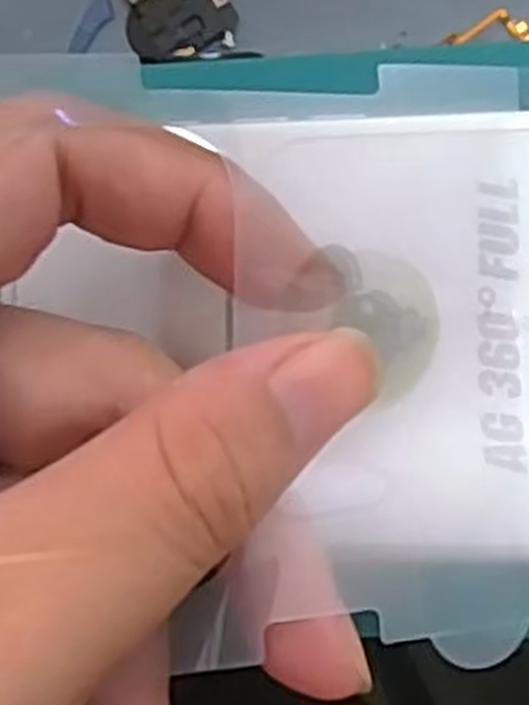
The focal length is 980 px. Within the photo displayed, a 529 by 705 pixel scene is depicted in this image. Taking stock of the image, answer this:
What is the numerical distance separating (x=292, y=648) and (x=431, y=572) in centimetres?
2.5

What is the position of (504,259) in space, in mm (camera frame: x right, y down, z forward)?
(41, -16, 162)

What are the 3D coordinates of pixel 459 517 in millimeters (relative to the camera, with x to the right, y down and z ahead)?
(32, 27, 163)

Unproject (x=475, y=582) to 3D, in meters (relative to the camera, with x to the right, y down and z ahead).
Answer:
(0.034, 0.037, 0.163)

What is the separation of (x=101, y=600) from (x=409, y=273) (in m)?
0.070

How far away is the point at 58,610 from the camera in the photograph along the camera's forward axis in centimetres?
12.0

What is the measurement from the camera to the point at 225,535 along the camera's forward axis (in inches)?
5.22

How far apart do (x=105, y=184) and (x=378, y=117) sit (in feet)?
0.146

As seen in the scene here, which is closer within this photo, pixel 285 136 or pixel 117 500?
pixel 117 500

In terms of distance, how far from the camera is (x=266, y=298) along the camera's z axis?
15.3 cm

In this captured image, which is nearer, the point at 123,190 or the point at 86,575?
the point at 86,575

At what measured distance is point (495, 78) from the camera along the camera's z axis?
0.158m

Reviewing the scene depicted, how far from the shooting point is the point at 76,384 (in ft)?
0.490

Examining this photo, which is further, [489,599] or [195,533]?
[489,599]

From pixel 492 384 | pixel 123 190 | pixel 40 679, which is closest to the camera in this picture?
pixel 40 679

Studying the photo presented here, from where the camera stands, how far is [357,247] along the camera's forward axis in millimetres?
155

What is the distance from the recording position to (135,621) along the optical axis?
125mm

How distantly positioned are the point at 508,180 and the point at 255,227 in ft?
0.147

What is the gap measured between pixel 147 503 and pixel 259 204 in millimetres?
49

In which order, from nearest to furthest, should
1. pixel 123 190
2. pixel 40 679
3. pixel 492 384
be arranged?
pixel 40 679
pixel 123 190
pixel 492 384

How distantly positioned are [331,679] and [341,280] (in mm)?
60

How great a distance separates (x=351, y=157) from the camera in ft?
0.500

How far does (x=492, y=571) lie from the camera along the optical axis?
164 millimetres
